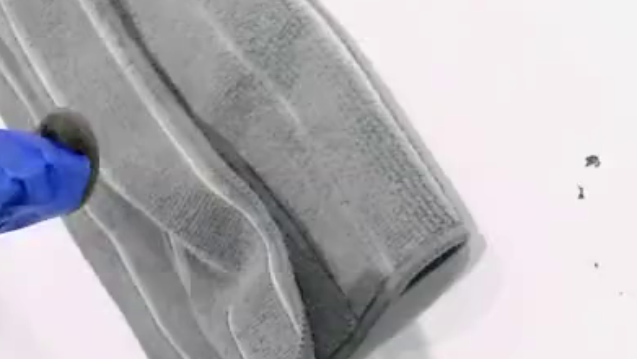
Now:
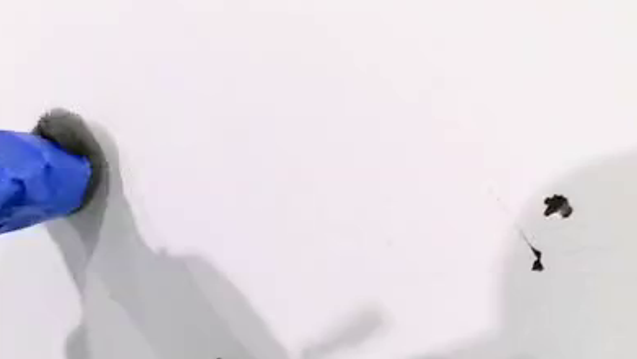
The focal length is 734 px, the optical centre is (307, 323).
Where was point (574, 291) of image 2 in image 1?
[602, 209]
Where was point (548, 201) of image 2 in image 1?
[586, 159]
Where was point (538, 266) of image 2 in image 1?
[580, 195]
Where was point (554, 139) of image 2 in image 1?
[588, 125]
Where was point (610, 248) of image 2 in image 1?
[620, 183]
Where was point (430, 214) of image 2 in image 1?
[522, 171]
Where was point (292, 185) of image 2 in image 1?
[444, 161]
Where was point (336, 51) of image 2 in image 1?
[474, 87]
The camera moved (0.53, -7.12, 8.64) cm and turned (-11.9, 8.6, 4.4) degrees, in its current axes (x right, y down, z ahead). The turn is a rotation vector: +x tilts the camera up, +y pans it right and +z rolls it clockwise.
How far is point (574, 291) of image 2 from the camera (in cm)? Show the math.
Same point in image 1: (602, 209)
Lens distortion: small
With the camera's turn undone = (602, 209) rotated by (11.9, -8.6, -4.4) degrees = (478, 36)
Shift in y = 36 - 291 = -255 px
Pixels from centre = 36 - 323 = -287 px
Depth = (focal length * move down - pixels from centre * move ahead) / shift = (734 * (-7.12) - (-287) * 8.64) / (-255) = (-5226.08 - (-2479.68)) / (-255) = -2746.4 / (-255) = 10.8 cm
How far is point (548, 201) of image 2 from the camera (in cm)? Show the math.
Same point in image 1: (586, 159)
Lens distortion: small
With the camera's turn undone = (586, 159) rotated by (11.9, -8.6, -4.4) degrees = (462, -18)
Shift in y = -18 - 201 = -219 px
Pixels from centre = -18 - 323 = -341 px
Depth = (focal length * move down - pixels from centre * move ahead) / shift = (734 * (-7.12) - (-341) * 8.64) / (-219) = (-5226.08 - (-2946.24)) / (-219) = -2279.84 / (-219) = 10.4 cm
